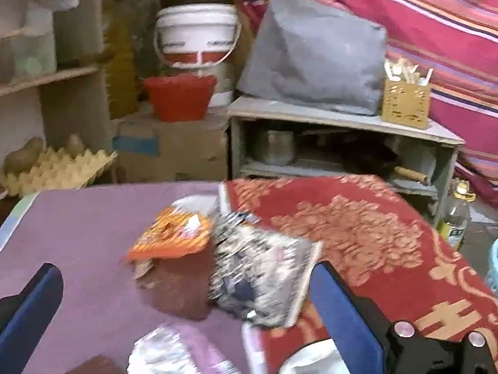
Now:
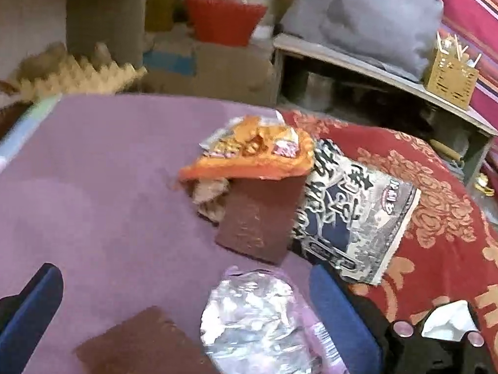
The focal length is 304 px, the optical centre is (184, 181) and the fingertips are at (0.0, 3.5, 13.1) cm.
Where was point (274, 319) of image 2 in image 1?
[184, 360]
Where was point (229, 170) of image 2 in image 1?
[151, 253]
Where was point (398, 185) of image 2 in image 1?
[293, 243]
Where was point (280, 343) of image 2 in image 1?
out of view
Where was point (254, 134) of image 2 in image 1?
[167, 222]
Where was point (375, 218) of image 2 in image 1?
[277, 273]
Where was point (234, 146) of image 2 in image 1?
[153, 234]
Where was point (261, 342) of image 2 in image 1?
out of view
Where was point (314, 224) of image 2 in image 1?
[224, 286]
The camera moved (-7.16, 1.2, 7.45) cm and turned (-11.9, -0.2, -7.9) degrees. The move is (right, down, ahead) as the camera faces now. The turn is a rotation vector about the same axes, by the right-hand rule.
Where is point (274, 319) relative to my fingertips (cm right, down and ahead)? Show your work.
Same point in image 1: (184, 360)
Lens distortion: too large to triangulate
Depth ≈ 14.8 cm
Right of the camera ≈ 4.9 cm
Down from the camera ≈ 7.5 cm
From the fingertips = (right, down, depth) - fingertips = (4.9, 7.5, 14.8) - (0.0, 3.5, 13.1) = (4.9, 4.0, 1.7) cm
Is that point where the fingertips would close? no
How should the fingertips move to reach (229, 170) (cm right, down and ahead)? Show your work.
Same point in image 1: (151, 253)
Lens distortion: small
With the camera's turn undone = (151, 253) rotated by (11.9, 0.2, 7.9) degrees = (148, 184)
Parallax in x = 148 - 229 = -81 px
Pixels from centre = 148 - 184 = -36 px
Depth = (focal length · move right - pixels from centre · move ahead) / parallax = (304 · (-7.16) - (-36) · 7.45) / (-81) = (-2176.64 - (-268.2)) / (-81) = -1908.44 / (-81) = 23.6 cm
Right of the camera = (x - centre x) · depth / focal length = (229 - 184) · 23.6 / 304 = 3.5 cm
Down from the camera = (y - centre y) · depth / focal length = (170 - 181) · 23.6 / 304 = -0.9 cm
From the fingertips = (right, down, depth) - fingertips = (3.5, -0.9, 23.6) - (0.0, 3.5, 13.1) = (3.5, -4.4, 10.5) cm
Is that point where the fingertips would close? no
